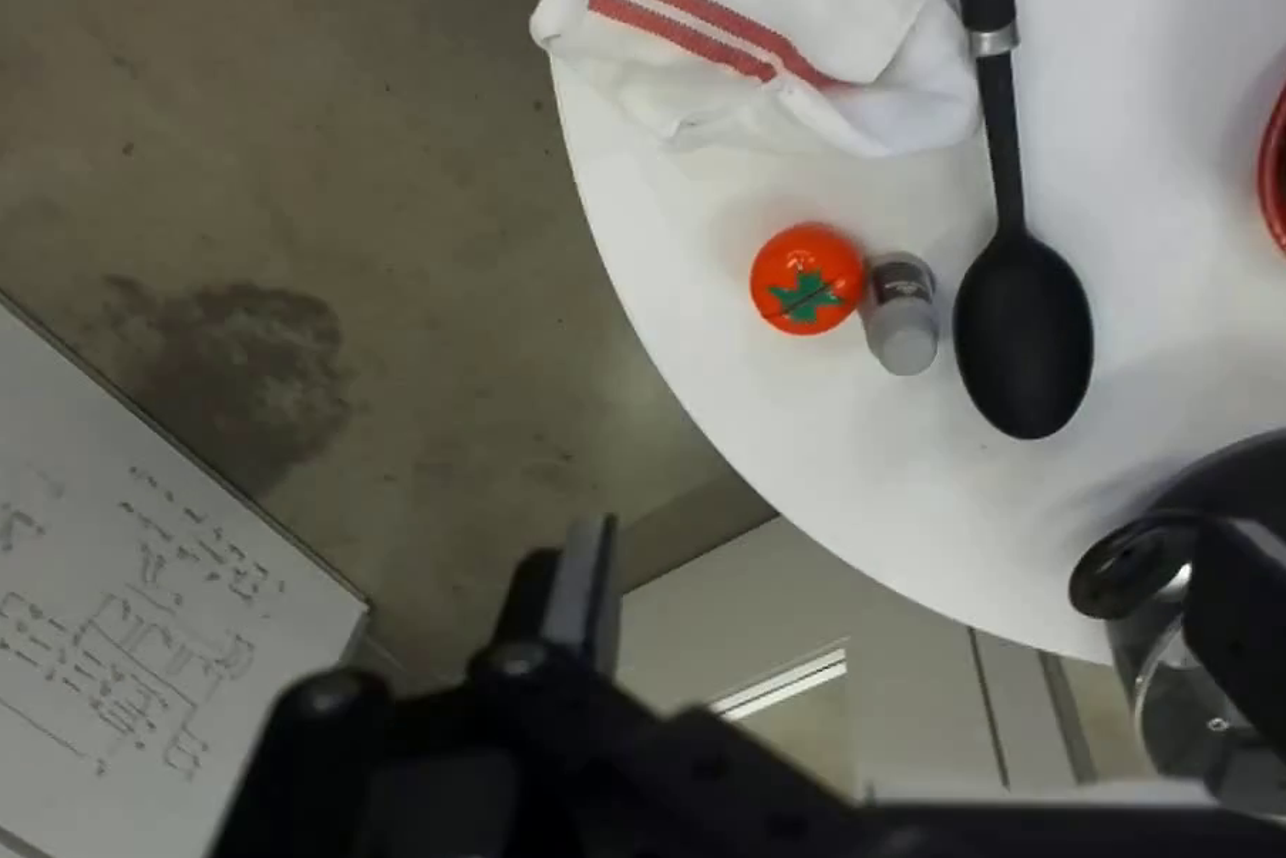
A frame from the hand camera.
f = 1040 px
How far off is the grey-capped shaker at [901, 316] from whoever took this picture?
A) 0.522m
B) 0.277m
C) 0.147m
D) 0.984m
A)
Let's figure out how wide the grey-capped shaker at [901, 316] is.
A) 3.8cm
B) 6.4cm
A)
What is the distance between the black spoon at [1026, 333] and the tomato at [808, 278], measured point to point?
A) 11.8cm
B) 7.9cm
A)
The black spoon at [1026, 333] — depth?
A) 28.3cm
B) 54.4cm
B)
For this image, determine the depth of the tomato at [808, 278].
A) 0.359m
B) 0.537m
B)
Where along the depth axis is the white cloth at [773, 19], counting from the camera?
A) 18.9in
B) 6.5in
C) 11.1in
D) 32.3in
A)
